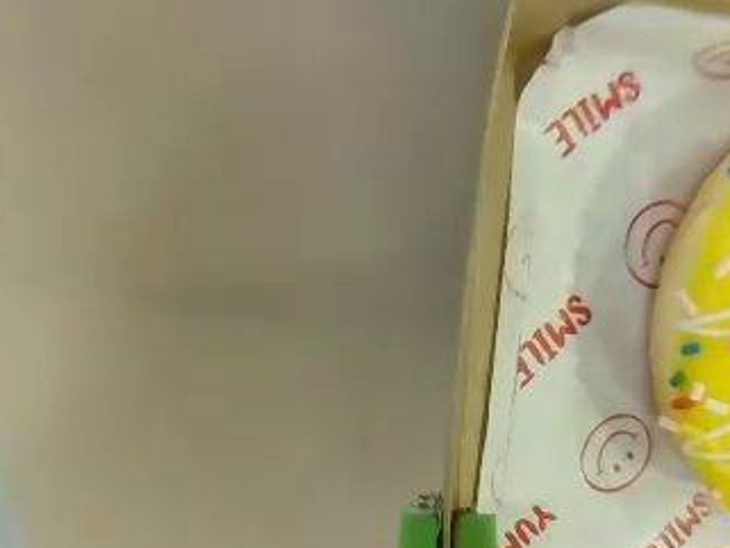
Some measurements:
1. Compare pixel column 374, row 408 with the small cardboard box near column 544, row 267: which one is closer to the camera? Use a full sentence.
Pixel column 374, row 408 and the small cardboard box near column 544, row 267 differ in depth, and the closer of them is the small cardboard box near column 544, row 267.
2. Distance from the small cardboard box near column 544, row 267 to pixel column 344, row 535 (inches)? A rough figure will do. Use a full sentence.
The straight-line distance between pixel column 344, row 535 and the small cardboard box near column 544, row 267 is 8 in.
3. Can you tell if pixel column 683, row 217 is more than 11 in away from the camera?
Nope
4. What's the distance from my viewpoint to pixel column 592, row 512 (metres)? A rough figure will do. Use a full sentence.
The distance between the lens and pixel column 592, row 512 is 0.18 m.
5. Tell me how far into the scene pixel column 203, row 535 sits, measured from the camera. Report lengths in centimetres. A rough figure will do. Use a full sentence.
The z-distance from the camera to pixel column 203, row 535 is 35 cm.
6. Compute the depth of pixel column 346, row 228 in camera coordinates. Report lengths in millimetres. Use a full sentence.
The camera sees pixel column 346, row 228 at a depth of 289 mm.
